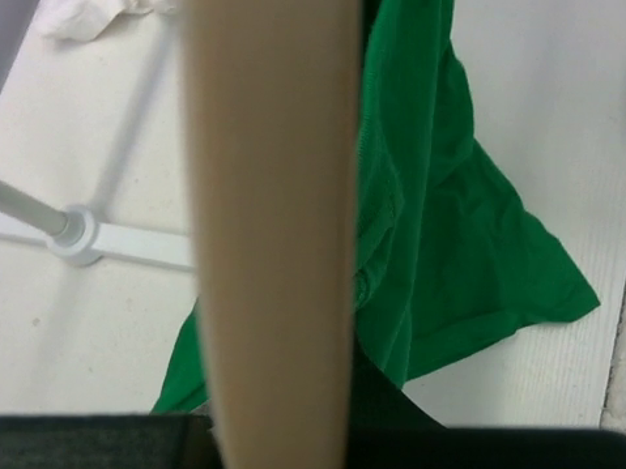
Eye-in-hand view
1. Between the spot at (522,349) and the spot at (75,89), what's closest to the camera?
The spot at (522,349).
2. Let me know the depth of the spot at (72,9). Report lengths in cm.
Approx. 59.3 centimetres.
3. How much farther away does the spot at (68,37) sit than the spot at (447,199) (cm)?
Approx. 16.6 centimetres.
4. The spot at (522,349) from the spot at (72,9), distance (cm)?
Approx. 58.9 centimetres.
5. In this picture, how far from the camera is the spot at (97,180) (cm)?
Approx. 56.7 centimetres.
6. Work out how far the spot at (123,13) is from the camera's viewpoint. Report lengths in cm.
Approx. 61.8 centimetres.
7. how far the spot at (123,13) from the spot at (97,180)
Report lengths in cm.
Approx. 20.6 centimetres.
